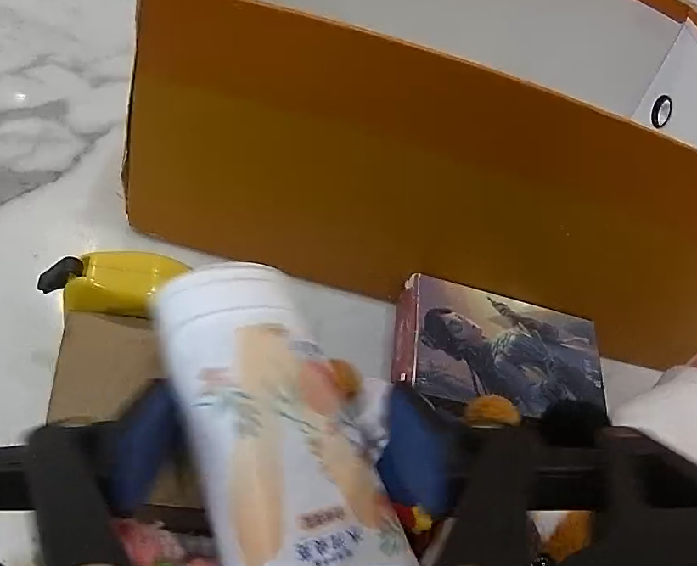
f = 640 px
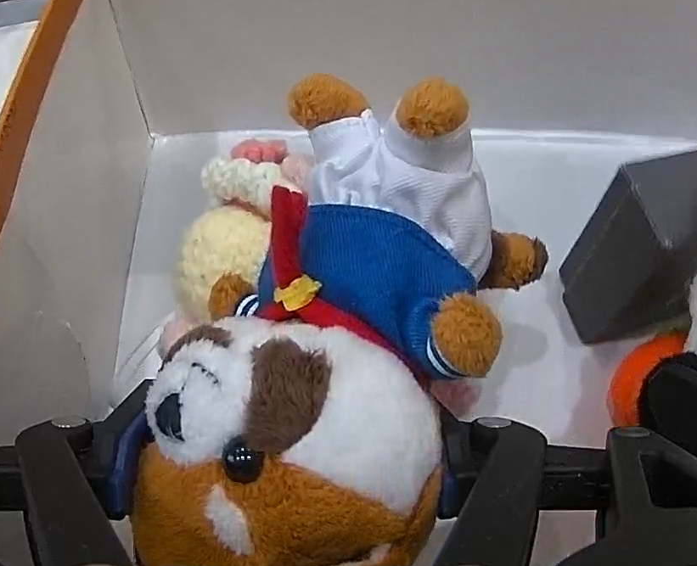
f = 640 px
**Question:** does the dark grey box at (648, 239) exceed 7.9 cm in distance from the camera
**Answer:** yes

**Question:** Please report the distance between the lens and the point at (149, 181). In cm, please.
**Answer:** roughly 26.7 cm

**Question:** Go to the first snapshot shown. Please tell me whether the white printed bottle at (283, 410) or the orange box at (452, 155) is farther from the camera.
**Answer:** the orange box

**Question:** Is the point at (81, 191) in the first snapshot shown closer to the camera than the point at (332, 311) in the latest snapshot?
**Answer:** no

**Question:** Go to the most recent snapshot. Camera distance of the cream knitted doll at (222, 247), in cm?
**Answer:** roughly 17.3 cm

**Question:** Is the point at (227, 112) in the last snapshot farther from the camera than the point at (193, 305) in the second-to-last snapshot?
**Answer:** yes

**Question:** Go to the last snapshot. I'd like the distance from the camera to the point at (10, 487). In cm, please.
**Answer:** roughly 8.7 cm

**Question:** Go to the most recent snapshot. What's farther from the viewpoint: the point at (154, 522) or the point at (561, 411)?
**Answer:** the point at (561, 411)

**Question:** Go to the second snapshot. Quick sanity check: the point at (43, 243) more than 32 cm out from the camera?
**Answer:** no

